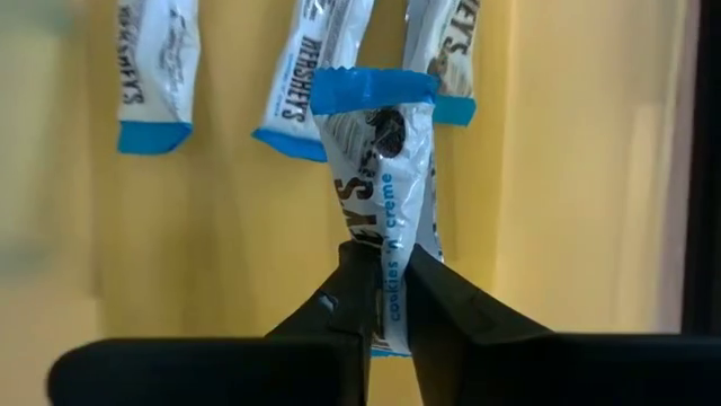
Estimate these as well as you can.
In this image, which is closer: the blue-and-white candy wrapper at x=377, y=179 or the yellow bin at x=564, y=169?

the blue-and-white candy wrapper

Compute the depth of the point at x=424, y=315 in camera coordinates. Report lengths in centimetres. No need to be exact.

8 cm

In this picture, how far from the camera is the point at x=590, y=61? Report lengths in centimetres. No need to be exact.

17 cm

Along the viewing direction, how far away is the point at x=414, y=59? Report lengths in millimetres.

137 mm

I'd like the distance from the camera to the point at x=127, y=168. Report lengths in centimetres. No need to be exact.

14 cm

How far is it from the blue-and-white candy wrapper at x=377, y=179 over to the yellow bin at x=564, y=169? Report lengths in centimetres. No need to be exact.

13 cm

